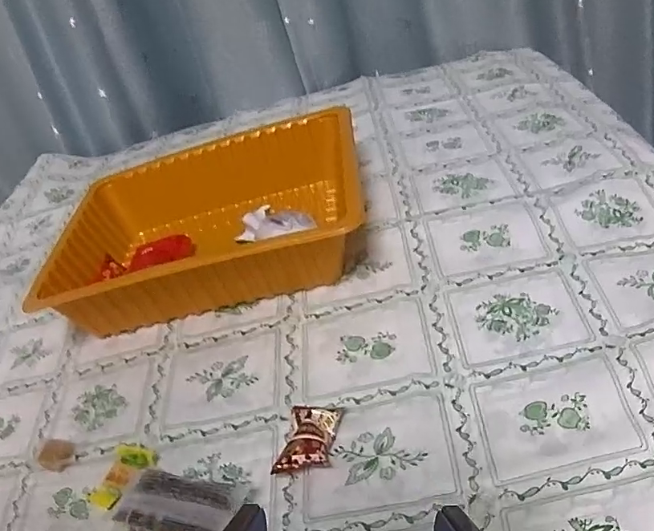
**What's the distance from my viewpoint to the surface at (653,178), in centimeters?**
44.8 cm

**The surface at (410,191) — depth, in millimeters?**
530 mm

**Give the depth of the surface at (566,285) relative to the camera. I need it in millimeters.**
384 mm

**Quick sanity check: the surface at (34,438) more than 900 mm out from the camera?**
Nope

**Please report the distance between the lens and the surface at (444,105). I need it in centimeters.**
67.5 cm

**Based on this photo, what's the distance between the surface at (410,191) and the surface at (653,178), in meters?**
0.213 m

